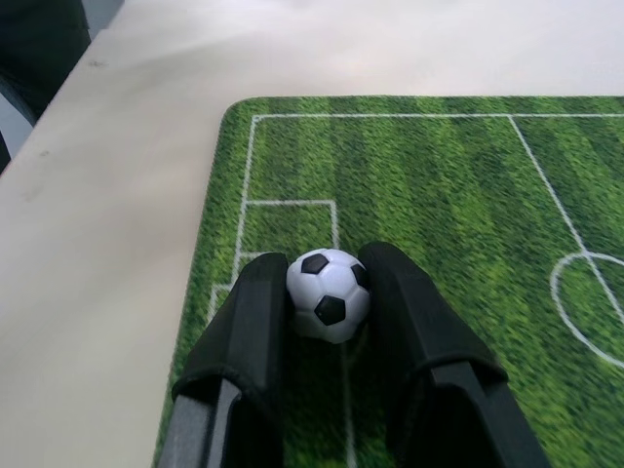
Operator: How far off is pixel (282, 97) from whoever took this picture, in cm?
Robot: Approximately 16.7 centimeters.
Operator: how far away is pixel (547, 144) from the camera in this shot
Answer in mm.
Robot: Maybe 143 millimeters.
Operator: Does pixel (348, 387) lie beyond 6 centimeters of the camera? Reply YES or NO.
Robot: YES
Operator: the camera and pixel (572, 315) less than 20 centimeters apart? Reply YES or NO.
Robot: YES
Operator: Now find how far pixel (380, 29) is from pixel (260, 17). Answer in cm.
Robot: I get 7.0 centimeters.
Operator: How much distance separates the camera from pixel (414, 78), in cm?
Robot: It's 17.6 centimeters away.
